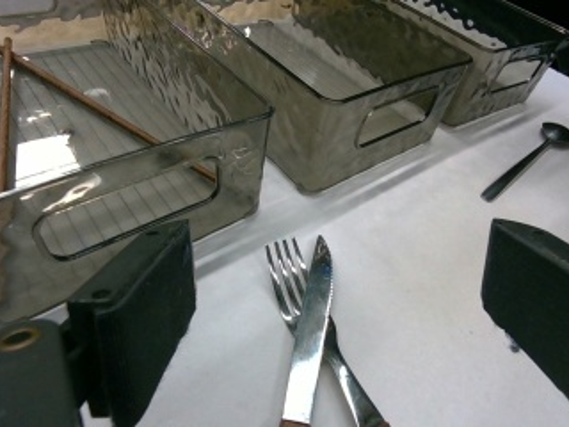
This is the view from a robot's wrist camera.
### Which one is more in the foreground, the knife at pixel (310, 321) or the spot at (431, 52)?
The knife at pixel (310, 321) is nearer.

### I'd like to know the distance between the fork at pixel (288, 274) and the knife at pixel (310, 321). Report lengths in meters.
~0.033 m

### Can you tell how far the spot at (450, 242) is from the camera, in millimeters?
Close to 258 mm.

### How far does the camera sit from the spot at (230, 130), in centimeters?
I'd say 18.6 cm.

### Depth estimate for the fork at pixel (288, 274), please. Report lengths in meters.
0.224 m.

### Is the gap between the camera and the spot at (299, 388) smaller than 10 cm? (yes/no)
no

